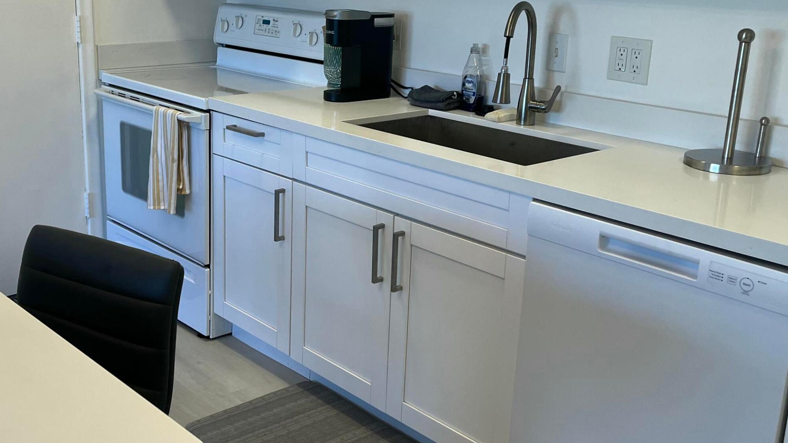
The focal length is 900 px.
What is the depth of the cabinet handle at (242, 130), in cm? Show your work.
Opposite edges: (225, 125), (264, 136)
Physical span ≈ 13.6 cm
Apparent span = sqrt((264 - 225)^2 + (136 - 125)^2) = 41 px
Distance = focal length * physical span / apparent span = 900 * 13.6 / 41 = 298.5 cm
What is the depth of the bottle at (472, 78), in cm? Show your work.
Opposite edges: (476, 43), (471, 111)
Physical span ≈ 22.2 cm
Apparent span = sqrt((476 - 471)^2 + (111 - 43)^2) = 68 px
Distance = focal length * physical span / apparent span = 900 * 22.2 / 68 = 293.8 cm
